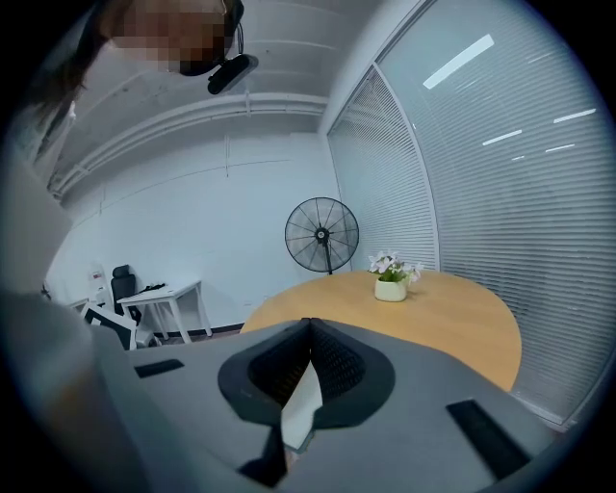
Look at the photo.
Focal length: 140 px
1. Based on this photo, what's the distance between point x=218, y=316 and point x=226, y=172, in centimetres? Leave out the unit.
187.9
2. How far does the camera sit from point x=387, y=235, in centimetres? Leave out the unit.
111.7
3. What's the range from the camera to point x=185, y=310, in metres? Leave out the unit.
1.467
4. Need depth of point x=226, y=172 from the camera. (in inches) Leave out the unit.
64.1
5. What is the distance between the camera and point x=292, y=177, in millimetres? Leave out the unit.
1844
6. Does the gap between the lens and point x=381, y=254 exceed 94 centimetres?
No.
